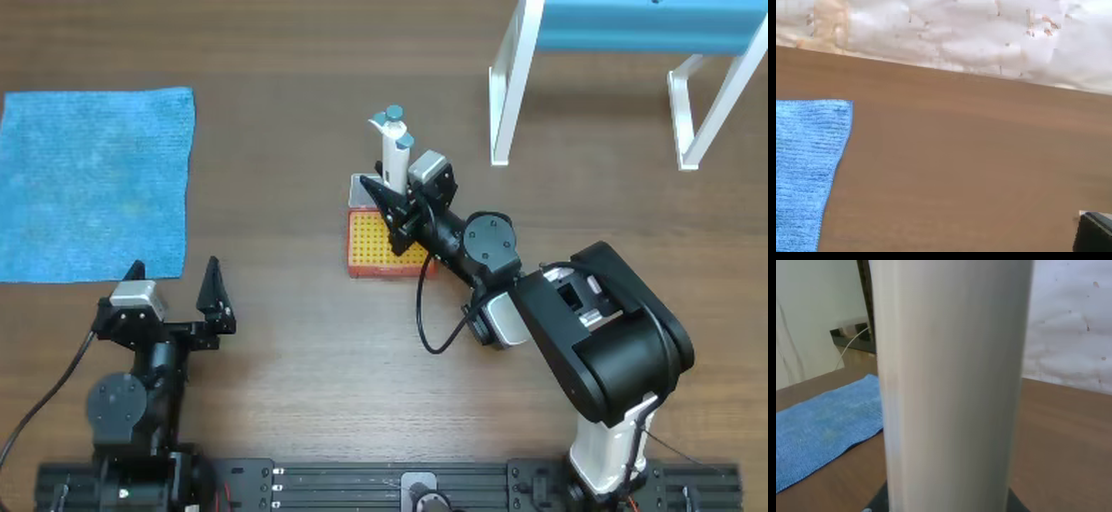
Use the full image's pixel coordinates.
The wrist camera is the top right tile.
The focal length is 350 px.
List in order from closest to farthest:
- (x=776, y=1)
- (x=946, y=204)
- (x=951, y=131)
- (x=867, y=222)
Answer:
(x=867, y=222)
(x=946, y=204)
(x=951, y=131)
(x=776, y=1)

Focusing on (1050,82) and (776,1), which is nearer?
(776,1)

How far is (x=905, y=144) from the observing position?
0.417m

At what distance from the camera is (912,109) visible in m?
0.488

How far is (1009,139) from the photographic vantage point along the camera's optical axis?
47.5cm

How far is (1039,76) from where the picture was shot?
2.141 ft

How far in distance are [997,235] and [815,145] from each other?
0.209 metres

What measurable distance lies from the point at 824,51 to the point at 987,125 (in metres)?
0.313

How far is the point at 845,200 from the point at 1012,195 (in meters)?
0.174

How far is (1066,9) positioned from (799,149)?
48.0 cm

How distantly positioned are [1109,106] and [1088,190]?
0.267m

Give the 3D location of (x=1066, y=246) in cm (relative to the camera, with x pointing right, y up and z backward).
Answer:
(11.2, -11.0, -34.1)

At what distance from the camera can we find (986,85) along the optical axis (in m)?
0.601

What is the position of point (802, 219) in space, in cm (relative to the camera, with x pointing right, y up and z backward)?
(-12.1, -8.0, -29.2)

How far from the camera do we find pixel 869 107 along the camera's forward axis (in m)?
0.467

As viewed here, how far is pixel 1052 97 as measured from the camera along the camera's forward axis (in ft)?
2.016

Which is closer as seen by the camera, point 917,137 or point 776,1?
point 917,137

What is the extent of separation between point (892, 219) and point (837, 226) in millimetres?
49

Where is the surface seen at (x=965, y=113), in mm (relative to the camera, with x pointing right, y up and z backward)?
(29, 18, -507)

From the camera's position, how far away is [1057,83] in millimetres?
664

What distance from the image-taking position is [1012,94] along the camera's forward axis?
59.2 cm

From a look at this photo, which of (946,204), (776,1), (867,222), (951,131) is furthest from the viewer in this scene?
(776,1)

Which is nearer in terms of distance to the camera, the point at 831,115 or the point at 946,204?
the point at 946,204
